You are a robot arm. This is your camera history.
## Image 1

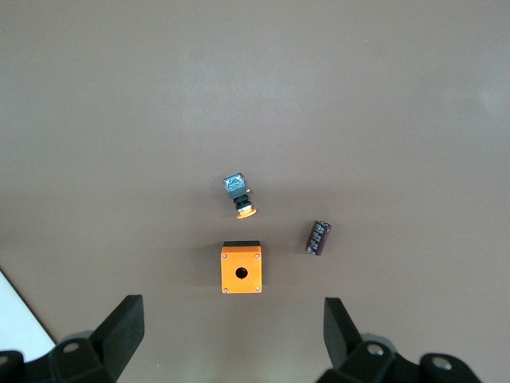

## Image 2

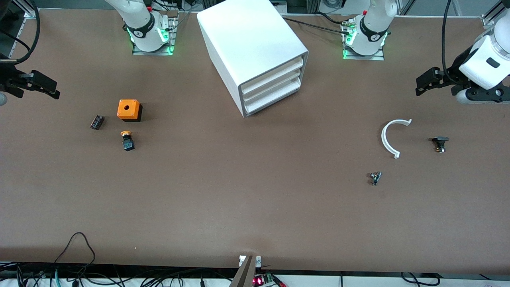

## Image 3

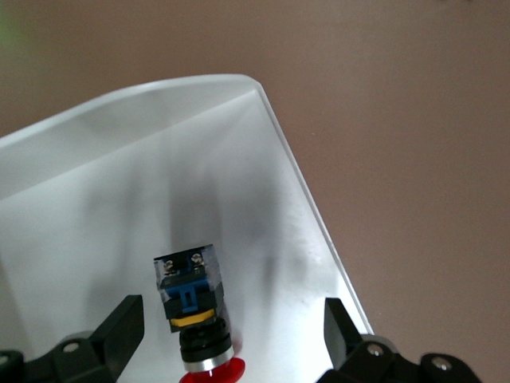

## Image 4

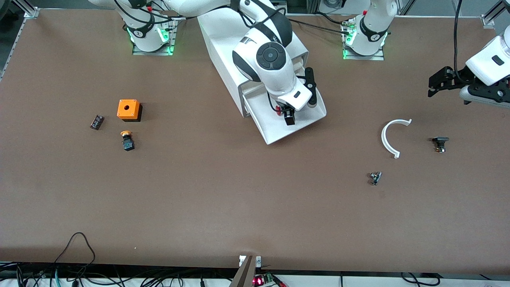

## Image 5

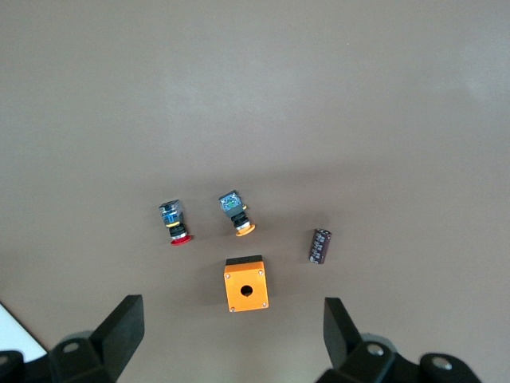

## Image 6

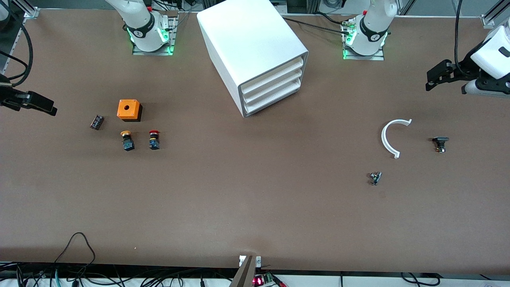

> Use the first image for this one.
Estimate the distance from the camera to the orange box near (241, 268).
Looks like 56.1 centimetres.
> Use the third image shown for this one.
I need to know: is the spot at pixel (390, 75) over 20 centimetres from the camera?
Yep.
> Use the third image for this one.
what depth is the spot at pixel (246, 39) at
I'd say 36.6 centimetres.
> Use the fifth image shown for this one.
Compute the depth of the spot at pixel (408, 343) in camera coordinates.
Roughly 65.3 centimetres.
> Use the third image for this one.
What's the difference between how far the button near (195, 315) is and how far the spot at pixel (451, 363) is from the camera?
The gap is 7.3 centimetres.
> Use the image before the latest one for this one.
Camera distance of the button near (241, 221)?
Depth: 56.1 centimetres.
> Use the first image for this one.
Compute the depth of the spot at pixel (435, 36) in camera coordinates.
It's 54.0 centimetres away.
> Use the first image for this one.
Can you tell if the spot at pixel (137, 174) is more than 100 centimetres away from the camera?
Nope.
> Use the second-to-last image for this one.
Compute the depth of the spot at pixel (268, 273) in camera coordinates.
I'd estimate 60.9 centimetres.
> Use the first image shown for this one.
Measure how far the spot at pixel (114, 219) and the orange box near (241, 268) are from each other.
Around 26.0 centimetres.
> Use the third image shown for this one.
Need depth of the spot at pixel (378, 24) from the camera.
Around 36.0 centimetres.
